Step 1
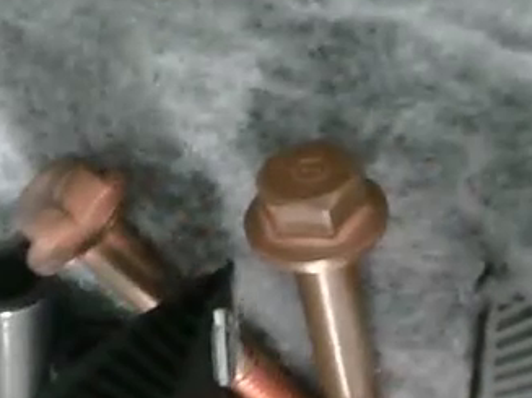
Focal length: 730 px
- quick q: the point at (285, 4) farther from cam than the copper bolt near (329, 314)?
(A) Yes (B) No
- B
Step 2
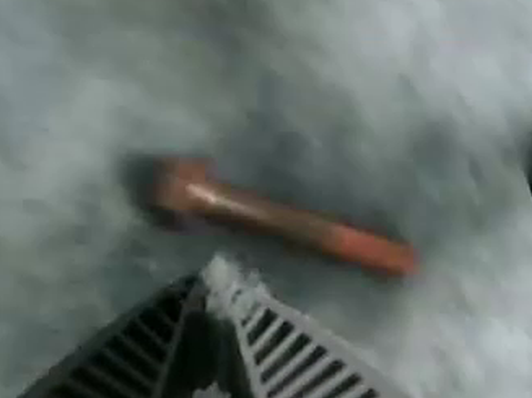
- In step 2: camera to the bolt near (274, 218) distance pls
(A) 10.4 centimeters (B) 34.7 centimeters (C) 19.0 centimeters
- C
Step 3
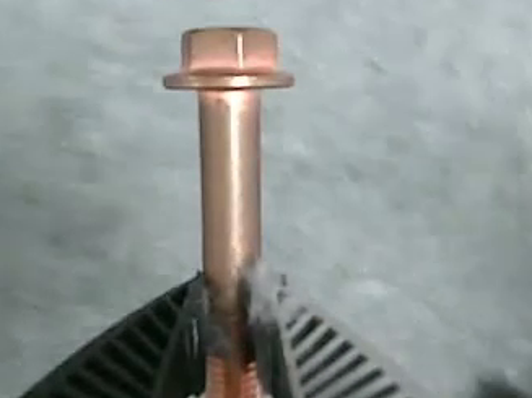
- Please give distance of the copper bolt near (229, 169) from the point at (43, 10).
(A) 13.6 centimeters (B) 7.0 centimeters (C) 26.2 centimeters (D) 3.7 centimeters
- C
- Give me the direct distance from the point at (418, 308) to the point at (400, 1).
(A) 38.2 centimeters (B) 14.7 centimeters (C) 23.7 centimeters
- B
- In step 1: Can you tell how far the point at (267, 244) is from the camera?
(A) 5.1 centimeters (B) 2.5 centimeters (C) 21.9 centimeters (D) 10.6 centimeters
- D
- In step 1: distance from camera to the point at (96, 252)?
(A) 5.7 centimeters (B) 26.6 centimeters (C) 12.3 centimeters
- C
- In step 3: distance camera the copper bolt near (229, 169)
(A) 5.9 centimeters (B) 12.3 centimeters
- B
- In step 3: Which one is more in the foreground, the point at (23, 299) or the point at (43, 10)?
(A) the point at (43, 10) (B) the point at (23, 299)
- B
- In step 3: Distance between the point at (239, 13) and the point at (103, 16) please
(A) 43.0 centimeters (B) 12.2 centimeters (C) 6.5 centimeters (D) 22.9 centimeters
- C
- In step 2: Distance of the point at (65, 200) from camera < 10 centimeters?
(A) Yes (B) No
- B
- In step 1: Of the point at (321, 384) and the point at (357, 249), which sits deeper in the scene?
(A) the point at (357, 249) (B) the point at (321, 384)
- B
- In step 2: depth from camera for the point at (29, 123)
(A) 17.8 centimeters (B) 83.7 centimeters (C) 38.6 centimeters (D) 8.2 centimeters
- A
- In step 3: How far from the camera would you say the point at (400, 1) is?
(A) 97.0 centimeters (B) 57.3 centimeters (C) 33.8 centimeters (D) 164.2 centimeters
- C
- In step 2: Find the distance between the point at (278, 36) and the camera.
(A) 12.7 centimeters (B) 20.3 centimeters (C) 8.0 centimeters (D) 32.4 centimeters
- B
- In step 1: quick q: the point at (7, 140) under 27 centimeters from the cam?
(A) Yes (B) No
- A
